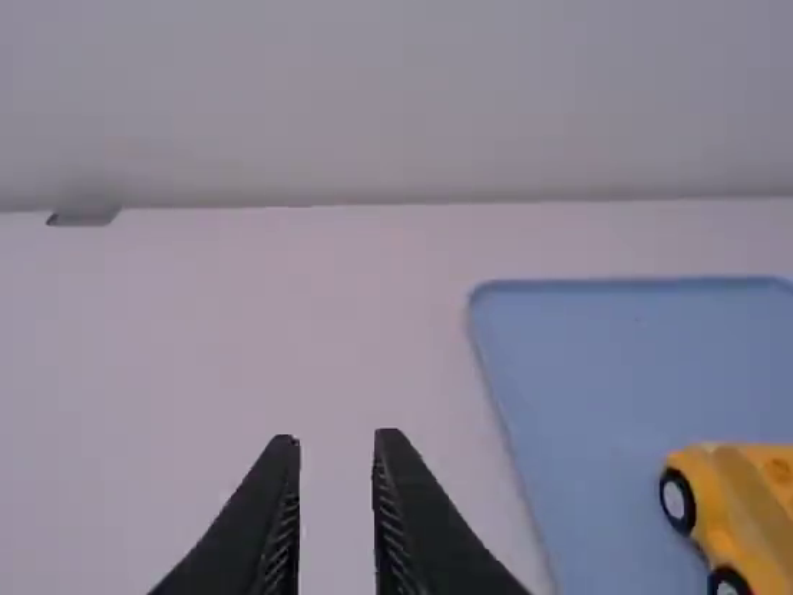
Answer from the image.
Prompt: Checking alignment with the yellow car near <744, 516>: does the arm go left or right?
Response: Right

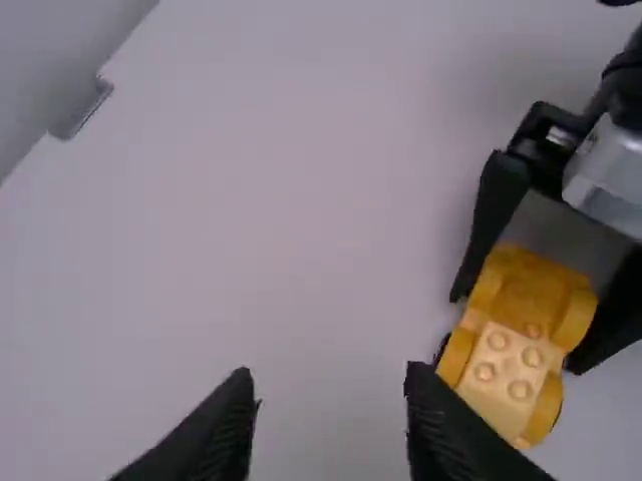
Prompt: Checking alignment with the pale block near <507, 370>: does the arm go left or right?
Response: Right

